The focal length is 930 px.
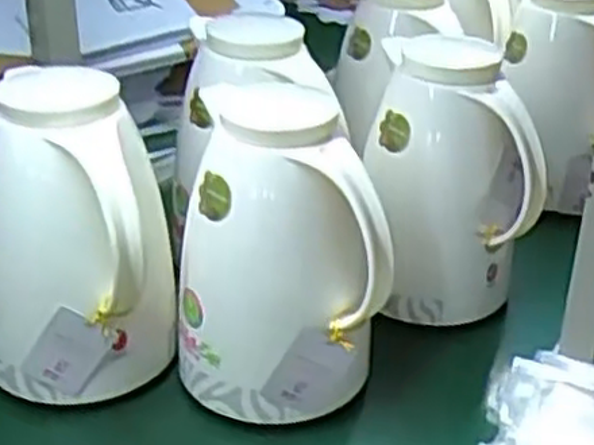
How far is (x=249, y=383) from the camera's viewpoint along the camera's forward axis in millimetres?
738

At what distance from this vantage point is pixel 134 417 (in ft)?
2.549

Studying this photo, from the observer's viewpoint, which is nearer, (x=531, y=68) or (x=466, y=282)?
(x=466, y=282)

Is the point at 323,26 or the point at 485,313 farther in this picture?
the point at 323,26

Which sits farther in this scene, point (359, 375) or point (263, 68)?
point (263, 68)

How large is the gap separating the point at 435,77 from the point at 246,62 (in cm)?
17.1

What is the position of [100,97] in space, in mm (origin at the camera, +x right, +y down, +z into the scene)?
(-146, -93, 703)

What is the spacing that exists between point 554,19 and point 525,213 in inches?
12.41

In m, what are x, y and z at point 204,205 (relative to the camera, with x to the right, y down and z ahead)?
(-0.069, -0.013, 0.701)

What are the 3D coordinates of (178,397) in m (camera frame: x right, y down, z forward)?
(-0.098, 0.146, 0.790)

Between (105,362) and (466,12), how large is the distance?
650 mm

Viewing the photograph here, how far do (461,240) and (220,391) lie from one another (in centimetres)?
26.7

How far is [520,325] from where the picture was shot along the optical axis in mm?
940

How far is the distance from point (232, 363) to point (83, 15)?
598 millimetres

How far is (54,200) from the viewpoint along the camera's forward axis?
0.701 meters

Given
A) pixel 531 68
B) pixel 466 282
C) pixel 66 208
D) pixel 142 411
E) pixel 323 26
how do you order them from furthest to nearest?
pixel 323 26, pixel 531 68, pixel 466 282, pixel 142 411, pixel 66 208

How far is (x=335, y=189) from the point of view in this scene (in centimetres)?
67.2

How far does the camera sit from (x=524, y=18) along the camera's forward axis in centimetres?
107.4

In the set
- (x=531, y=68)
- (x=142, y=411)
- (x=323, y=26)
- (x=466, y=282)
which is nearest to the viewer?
(x=142, y=411)

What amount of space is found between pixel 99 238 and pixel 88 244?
0.013m

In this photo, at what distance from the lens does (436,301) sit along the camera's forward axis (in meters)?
0.866

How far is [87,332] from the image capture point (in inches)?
29.09

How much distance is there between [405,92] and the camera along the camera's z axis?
0.813 m
